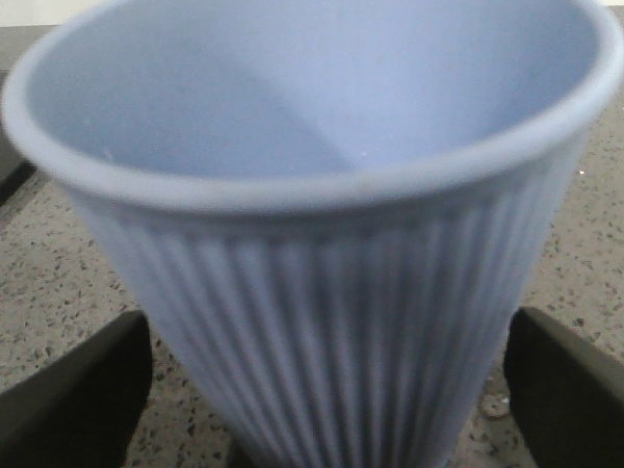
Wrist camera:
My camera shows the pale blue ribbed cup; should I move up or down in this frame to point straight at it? up
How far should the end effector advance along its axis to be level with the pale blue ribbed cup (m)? 0.026
